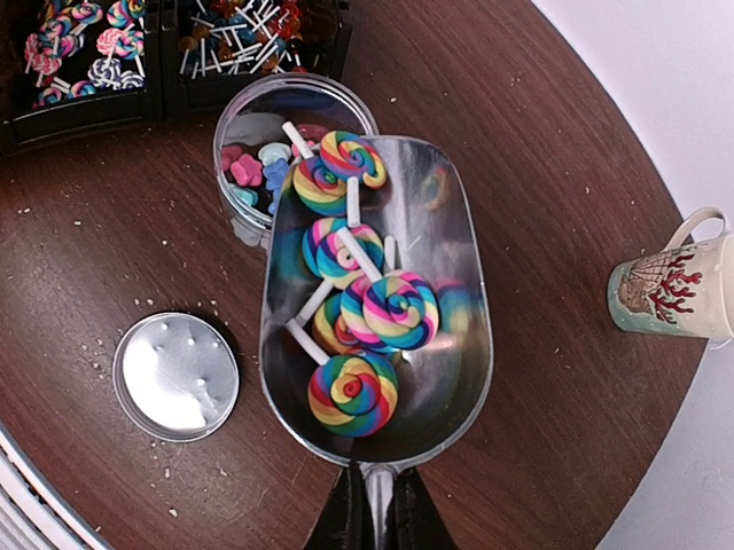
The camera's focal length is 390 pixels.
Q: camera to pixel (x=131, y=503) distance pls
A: Approximately 21 cm.
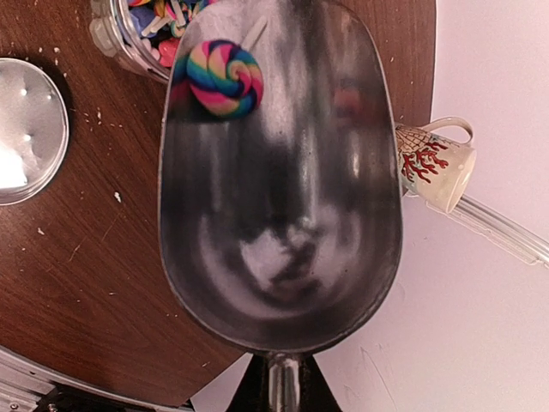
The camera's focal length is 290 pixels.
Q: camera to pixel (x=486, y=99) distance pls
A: Approximately 41 cm.
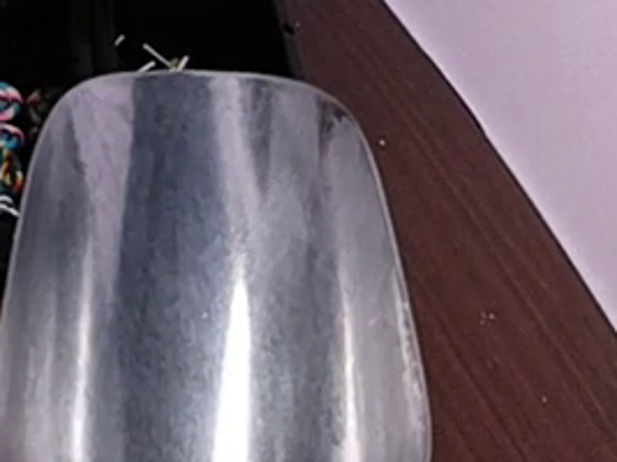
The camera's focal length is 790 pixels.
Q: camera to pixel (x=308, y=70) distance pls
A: Approximately 55 cm.
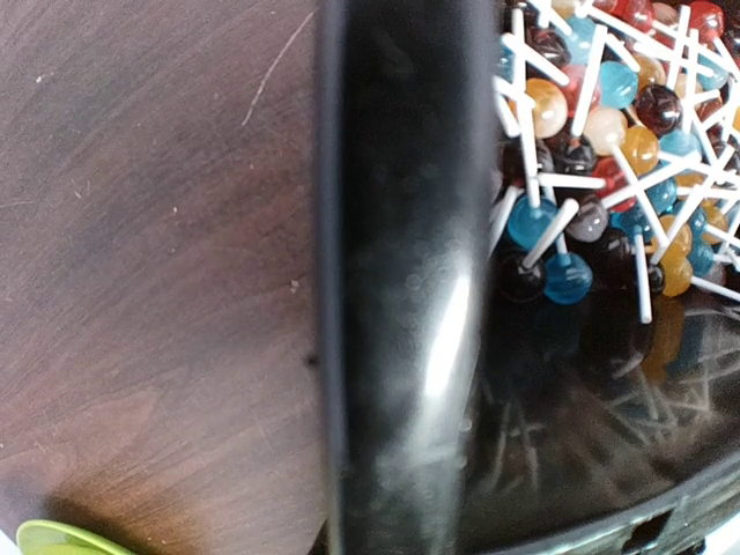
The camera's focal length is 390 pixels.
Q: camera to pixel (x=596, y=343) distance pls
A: Approximately 8 cm.
